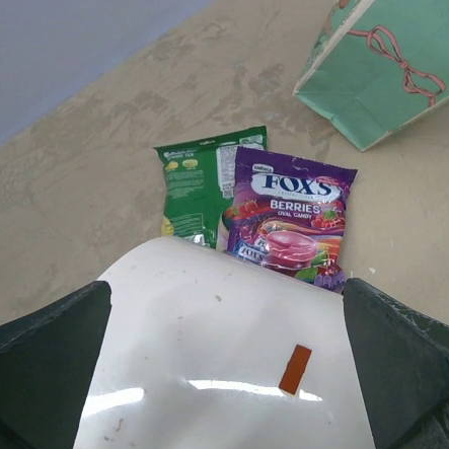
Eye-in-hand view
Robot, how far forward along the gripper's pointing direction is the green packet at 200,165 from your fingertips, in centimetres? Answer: Approx. 28.5 cm.
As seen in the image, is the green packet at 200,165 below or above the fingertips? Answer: Above.
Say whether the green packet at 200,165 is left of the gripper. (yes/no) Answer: Yes.
